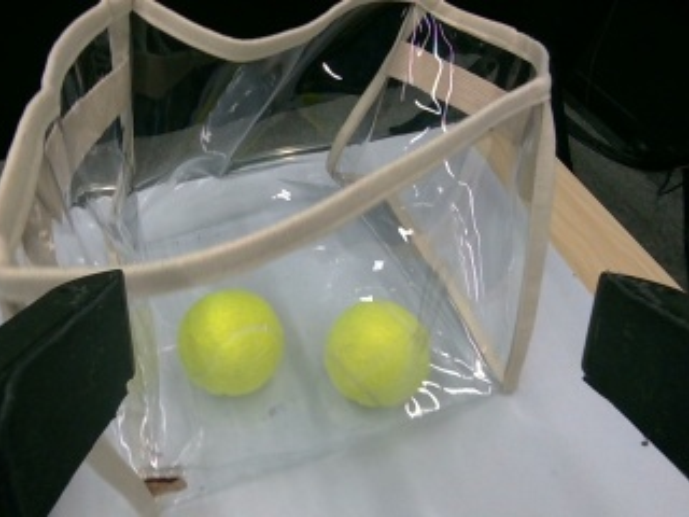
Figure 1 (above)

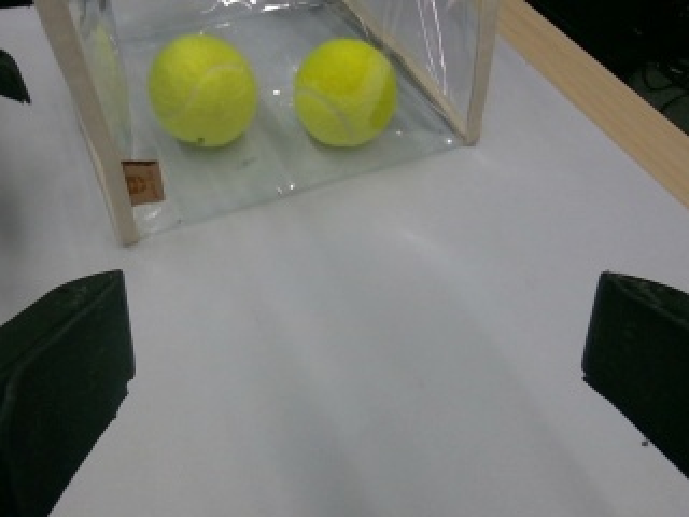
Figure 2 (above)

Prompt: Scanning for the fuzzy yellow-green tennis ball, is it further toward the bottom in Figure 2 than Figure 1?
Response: no

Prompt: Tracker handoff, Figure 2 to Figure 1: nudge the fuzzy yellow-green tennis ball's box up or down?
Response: down

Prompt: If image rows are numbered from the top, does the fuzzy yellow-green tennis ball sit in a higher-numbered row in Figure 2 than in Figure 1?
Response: no

